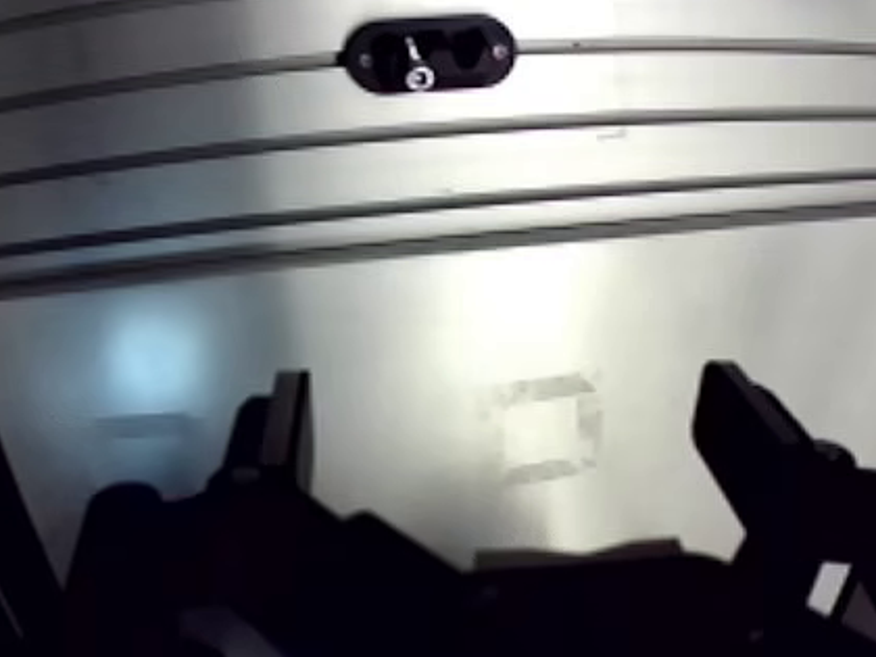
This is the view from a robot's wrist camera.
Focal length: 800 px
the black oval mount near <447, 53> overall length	0.107 meters.
